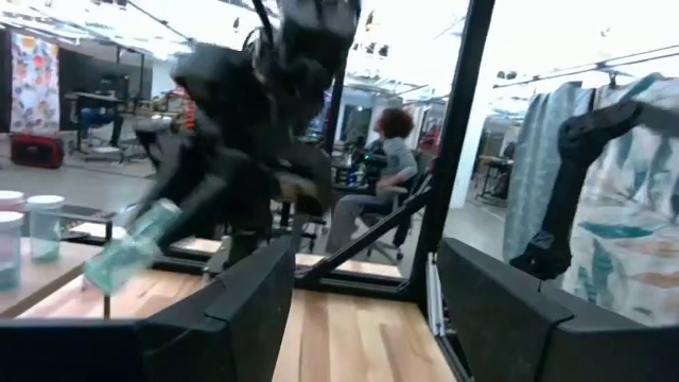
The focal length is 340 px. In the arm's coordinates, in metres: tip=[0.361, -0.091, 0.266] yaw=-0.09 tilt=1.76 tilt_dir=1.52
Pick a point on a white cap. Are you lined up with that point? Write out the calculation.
White cap: at (40, 202)
Spot straight below the gripper: below the image
Error right in the image: about -0.294 m
Error up in the image: about 0.214 m
Image right, in the arm's axes = (cos(yaw), sin(yaw)) = (cos(-0.09), sin(-0.09)) = (0.996, -0.090)
Image up, in the arm's axes = (-sin(yaw), cos(yaw)) = (0.090, 0.996)
Move = error right * image right + error up * image up = -0.294 * (0.996, -0.090) + 0.214 * (0.090, 0.996) = (-0.274, 0.240) m
Goal = tip + move = (0.361, -0.091) + (-0.274, 0.240) = (0.087, 0.149) m
Distance to move = sqrt((-0.274)^2 + 0.240^2) = 0.364 m
Lined up (within 0.02 m)? 0.364 >= 0.02, so no
